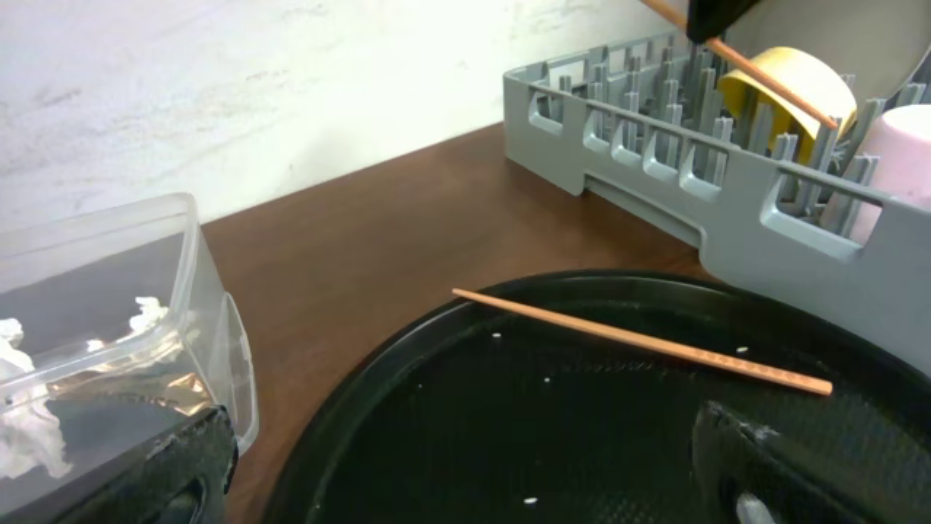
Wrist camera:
[request] From the wrist camera view, is the pink cup at (x=896, y=140) on the gripper's left side? (Y/N)
[reply] N
[request] find the forward offset of the pink cup at (x=896, y=140) from the fingertips along the gripper's axis
[reply] 23.9 cm
[request] Estimate the vertical offset, in the gripper's own frame, from the end-effector axis to the pink cup at (x=896, y=140).
[reply] Up by 1.0 cm
